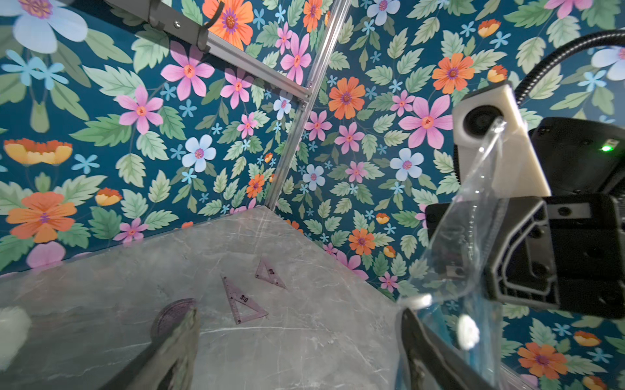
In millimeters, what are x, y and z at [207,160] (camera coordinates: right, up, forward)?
(-235, 84, 544)

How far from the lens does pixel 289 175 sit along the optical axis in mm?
850

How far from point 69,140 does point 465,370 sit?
19.15 inches

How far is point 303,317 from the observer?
18.63 inches

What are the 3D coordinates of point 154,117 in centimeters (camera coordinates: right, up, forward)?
(-27.2, 13.6, 40.1)

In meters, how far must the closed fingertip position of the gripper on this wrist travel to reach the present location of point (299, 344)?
0.39

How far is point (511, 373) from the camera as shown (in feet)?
1.97

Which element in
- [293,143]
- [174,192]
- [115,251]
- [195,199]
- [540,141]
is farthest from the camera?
[293,143]

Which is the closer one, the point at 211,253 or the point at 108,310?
the point at 108,310

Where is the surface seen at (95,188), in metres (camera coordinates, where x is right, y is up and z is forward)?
(-0.357, 0.013, 0.376)

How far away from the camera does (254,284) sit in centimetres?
49.7

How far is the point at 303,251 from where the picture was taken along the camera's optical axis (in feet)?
2.26

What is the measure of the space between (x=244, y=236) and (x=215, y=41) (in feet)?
1.44

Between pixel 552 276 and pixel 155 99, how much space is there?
0.53 m

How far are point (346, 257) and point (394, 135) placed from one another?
1.383 feet

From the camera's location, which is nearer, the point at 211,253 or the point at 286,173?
the point at 211,253

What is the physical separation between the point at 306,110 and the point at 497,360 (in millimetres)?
734

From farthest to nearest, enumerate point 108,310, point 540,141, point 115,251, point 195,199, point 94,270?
1. point 195,199
2. point 115,251
3. point 94,270
4. point 108,310
5. point 540,141

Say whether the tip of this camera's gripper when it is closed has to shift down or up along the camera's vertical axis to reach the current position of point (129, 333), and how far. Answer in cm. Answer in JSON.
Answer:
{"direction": "down", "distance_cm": 13.9}

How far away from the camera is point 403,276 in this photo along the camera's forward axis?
2.309 feet

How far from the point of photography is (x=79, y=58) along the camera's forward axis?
0.960 ft

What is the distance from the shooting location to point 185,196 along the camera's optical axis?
53.8 centimetres

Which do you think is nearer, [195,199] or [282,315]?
[282,315]

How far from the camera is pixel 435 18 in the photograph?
574 millimetres

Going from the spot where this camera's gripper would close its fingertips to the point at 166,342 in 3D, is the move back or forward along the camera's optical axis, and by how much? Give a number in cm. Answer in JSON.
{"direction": "back", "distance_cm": 2.2}

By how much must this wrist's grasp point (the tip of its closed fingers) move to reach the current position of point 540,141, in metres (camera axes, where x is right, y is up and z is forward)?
(0.203, 0.094, 0.091)

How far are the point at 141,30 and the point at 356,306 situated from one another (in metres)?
0.68
